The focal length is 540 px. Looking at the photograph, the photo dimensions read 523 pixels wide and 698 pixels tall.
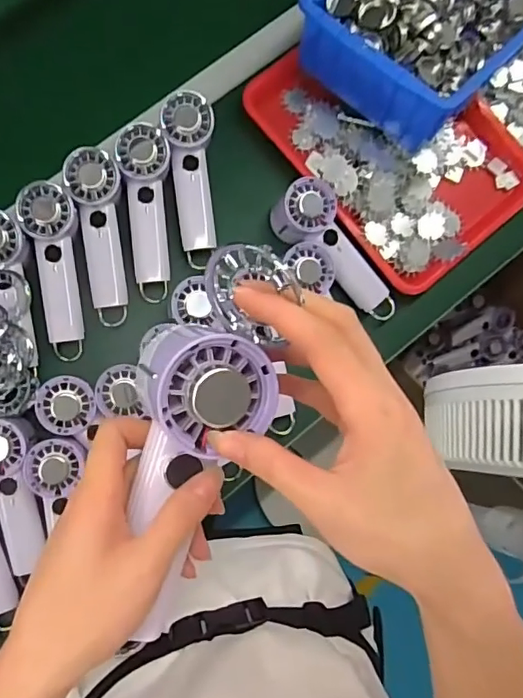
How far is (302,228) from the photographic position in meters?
0.66

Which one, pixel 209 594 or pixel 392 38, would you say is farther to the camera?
pixel 392 38

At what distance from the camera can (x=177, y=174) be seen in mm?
656

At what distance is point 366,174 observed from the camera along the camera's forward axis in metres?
0.69

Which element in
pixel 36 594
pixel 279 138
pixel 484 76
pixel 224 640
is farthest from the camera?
pixel 279 138

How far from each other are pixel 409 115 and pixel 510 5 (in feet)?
0.75

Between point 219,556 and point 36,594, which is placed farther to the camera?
point 219,556

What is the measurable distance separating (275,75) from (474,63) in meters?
0.23

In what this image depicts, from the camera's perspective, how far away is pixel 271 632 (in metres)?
0.35

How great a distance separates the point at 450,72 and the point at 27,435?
0.62 metres

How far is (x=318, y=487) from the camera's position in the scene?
246mm

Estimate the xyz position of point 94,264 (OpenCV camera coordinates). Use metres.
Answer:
(-0.198, -0.098, 0.632)

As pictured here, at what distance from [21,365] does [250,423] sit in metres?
0.39

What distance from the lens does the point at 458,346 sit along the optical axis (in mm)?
1466

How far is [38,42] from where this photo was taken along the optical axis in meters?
0.71

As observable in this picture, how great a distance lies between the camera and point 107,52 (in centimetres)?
74.7

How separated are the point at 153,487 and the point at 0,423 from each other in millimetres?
348

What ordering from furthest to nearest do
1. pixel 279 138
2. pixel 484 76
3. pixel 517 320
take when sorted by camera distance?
pixel 517 320, pixel 279 138, pixel 484 76

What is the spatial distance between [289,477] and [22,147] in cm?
66.7

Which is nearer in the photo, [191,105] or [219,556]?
[219,556]

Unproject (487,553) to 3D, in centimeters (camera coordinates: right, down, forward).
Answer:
(10.4, 9.6, 25.6)

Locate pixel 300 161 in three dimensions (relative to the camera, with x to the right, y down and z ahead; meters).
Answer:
(0.044, -0.230, 0.703)

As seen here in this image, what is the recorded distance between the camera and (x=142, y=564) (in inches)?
9.16
